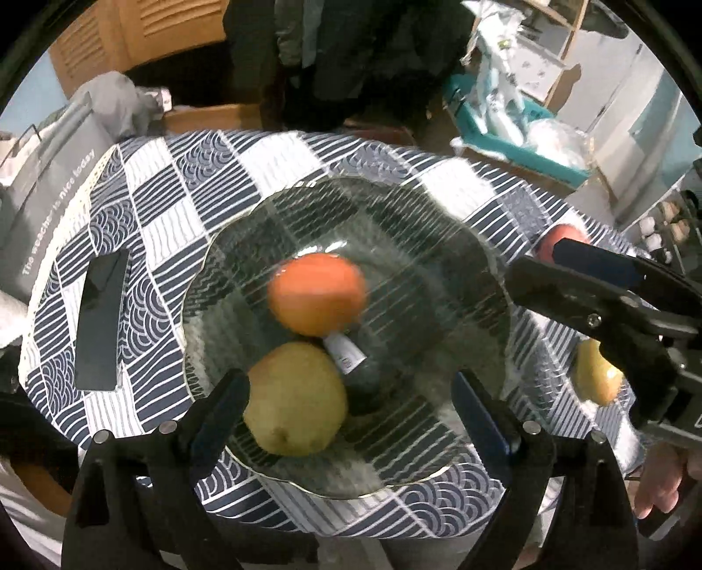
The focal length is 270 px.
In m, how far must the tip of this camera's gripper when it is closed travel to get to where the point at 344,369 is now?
0.08

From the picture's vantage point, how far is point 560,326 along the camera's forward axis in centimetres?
23.9

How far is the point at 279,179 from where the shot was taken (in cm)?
26.0

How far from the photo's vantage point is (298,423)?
0.14 m

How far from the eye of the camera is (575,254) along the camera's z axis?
0.347 feet

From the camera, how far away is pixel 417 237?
0.24 m

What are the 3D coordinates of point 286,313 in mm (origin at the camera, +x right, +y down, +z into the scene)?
(-43, 12, 178)

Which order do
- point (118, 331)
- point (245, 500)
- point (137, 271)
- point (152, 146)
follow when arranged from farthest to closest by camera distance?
point (152, 146) → point (137, 271) → point (118, 331) → point (245, 500)

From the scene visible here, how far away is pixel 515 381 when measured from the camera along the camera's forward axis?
19.5 centimetres

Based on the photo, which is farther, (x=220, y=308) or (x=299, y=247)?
(x=299, y=247)

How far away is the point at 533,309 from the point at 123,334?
1.025 feet

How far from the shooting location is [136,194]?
0.25 m

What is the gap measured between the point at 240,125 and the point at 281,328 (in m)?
0.67

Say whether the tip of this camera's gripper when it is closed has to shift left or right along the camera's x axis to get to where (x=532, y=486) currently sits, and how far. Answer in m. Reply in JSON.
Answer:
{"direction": "right", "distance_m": 0.046}

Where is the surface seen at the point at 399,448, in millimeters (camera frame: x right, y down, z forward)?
(39, 119, 183)

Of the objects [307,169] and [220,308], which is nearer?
[220,308]

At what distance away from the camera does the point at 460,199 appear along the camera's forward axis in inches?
10.26

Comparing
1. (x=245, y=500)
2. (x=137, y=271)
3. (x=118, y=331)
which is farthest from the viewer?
(x=137, y=271)

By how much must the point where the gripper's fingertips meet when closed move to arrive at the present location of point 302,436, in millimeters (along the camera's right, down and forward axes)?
(-27, 47, 8)

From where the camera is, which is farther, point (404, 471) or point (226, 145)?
point (226, 145)

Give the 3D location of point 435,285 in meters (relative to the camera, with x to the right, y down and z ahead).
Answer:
(0.078, -0.009, 0.234)

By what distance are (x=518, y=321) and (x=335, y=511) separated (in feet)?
0.75

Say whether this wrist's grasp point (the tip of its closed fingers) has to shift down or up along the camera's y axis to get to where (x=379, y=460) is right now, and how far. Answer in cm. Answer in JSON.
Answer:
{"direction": "down", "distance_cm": 9.1}

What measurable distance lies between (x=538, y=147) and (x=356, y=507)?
67.8 cm

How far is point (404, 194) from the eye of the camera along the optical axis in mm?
221

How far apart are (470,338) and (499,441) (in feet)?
0.50

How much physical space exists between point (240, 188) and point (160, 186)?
0.12 meters
